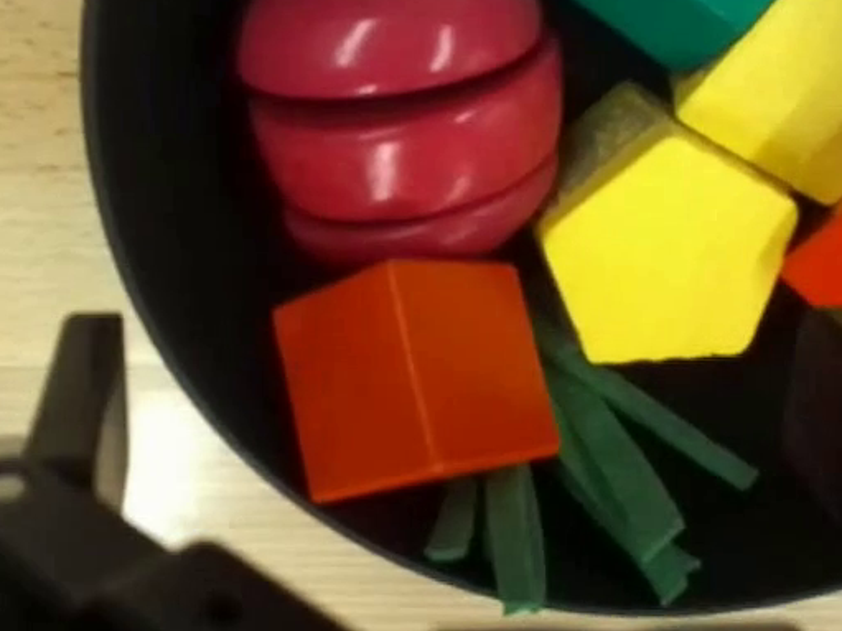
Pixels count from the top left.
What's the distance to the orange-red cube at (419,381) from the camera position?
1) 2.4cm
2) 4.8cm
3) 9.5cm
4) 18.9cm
4
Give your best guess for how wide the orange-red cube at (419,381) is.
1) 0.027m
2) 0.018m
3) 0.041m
3
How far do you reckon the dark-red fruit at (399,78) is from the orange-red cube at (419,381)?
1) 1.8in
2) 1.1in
1
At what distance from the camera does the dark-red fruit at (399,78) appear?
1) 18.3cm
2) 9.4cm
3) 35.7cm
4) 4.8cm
1
